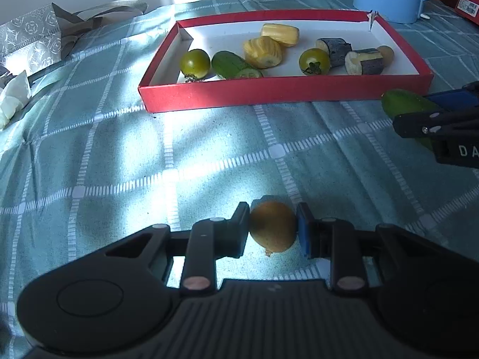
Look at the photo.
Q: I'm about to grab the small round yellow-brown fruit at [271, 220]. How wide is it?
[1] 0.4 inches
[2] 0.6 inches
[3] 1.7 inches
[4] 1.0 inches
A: 4
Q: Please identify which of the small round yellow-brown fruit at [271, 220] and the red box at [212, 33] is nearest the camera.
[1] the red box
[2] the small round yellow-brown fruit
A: 2
